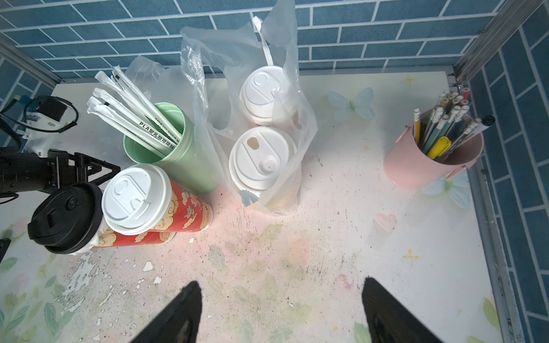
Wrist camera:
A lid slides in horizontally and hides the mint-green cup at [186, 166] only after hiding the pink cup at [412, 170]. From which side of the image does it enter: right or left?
right
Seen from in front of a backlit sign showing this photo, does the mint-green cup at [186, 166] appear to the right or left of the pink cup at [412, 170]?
left
